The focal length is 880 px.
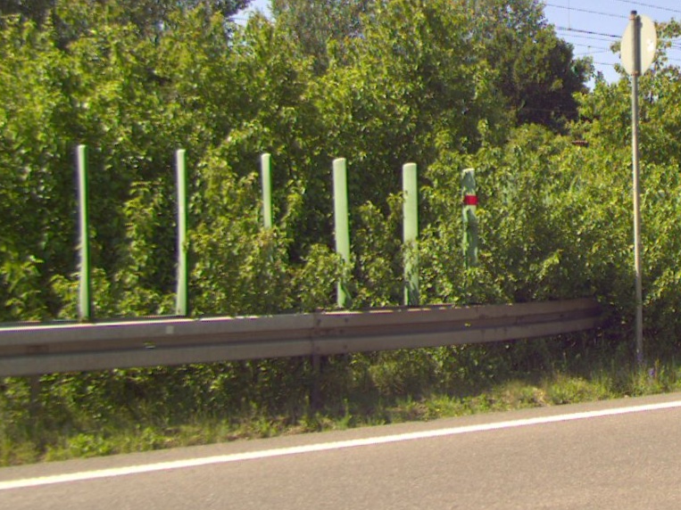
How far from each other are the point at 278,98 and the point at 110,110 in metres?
1.72

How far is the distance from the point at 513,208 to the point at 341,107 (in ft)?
11.5

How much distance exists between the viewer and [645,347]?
8.45 metres

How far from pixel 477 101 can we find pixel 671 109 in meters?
4.34

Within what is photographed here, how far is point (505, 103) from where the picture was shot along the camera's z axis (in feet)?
36.6

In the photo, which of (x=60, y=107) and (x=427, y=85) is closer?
(x=60, y=107)

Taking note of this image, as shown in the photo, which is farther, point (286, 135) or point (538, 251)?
point (286, 135)

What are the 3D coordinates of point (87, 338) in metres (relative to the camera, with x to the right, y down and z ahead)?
(-1.68, 0.54, 6.46)

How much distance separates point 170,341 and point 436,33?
5.82 meters

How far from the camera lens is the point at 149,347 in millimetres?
6505

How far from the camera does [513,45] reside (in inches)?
1775

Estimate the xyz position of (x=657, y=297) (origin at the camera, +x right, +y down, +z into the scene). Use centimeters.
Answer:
(338, 45, 904)

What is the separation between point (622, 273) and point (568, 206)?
84cm

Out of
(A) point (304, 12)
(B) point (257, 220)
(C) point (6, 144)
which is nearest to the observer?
(B) point (257, 220)

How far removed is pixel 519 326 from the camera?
7.90 meters

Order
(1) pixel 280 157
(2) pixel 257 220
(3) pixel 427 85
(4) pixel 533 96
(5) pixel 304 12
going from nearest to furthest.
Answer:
(2) pixel 257 220
(1) pixel 280 157
(3) pixel 427 85
(5) pixel 304 12
(4) pixel 533 96

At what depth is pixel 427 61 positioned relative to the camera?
1072cm

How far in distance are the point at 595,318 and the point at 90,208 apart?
5.22 meters

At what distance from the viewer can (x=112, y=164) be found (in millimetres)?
8810

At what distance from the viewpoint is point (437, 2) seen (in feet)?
36.8

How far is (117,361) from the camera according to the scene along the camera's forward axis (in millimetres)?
6947

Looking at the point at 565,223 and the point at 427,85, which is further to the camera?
the point at 427,85

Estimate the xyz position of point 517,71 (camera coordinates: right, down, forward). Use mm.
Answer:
(9228, -9262, 44941)
